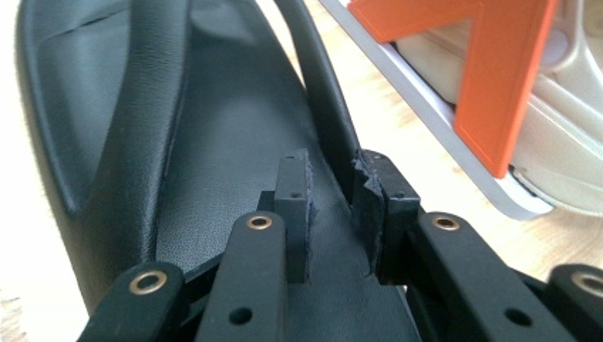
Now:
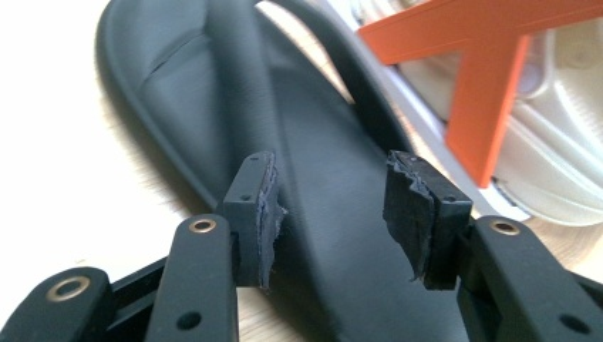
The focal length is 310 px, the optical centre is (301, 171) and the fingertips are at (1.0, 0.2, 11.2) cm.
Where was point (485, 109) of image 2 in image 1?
[502, 87]
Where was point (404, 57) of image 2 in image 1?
[403, 32]
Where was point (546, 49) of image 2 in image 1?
[576, 10]
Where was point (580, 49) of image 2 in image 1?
[600, 14]
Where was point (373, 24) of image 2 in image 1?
out of view
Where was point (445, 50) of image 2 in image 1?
[451, 20]
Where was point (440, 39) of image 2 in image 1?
[444, 6]
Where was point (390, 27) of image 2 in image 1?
out of view
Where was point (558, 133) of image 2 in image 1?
[589, 110]
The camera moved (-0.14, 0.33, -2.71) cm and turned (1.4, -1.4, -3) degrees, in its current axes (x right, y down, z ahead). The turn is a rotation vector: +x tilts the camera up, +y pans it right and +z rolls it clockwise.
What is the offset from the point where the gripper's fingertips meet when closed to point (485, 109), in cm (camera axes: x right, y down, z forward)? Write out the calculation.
In image 1: (502, 87)
Lens distortion: small
With the camera's turn undone = (502, 87) rotated by (-1.4, 1.4, 3) degrees = (516, 105)
Shift in x = 516 − 485 = 31 px
Pixels from centre = 516 − 301 = 215 px
Depth = (focal length × move right − pixels from centre × move ahead) / shift = (310 × (-0.14) − 215 × (-2.71)) / 31 = (-43.4 − (-582.65)) / 31 = 539.25 / 31 = 17.4 cm
Right of the camera = (x − centre x) × depth / focal length = (485 − 301) × 17.4 / 310 = 10.3 cm
Down from the camera = (y − centre y) × depth / focal length = (109 − 171) × 17.4 / 310 = -3.5 cm
From the fingertips = (right, down, depth) − fingertips = (10.3, -3.5, 17.4) − (1.0, 0.2, 11.2) = (9.3, -3.7, 6.2) cm
Between the fingers? no
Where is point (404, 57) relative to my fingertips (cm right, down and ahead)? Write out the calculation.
In image 1: (403, 32)
Lens distortion: small
With the camera's turn undone = (403, 32) rotated by (-1.4, 1.4, 3) degrees = (417, 46)
Shift in x = 417 − 404 = 13 px
Pixels from centre = 417 − 301 = 116 px
Depth = (focal length × move right − pixels from centre × move ahead) / shift = (310 × (-0.14) − 116 × (-2.71)) / 13 = (-43.4 − (-314.36)) / 13 = 270.96 / 13 = 20.8 cm
Right of the camera = (x − centre x) × depth / focal length = (404 − 301) × 20.8 / 310 = 6.9 cm
Down from the camera = (y − centre y) × depth / focal length = (57 − 171) × 20.8 / 310 = -7.6 cm
From the fingertips = (right, down, depth) − fingertips = (6.9, -7.6, 20.8) − (1.0, 0.2, 11.2) = (5.9, -7.8, 9.6) cm
Between the fingers? no
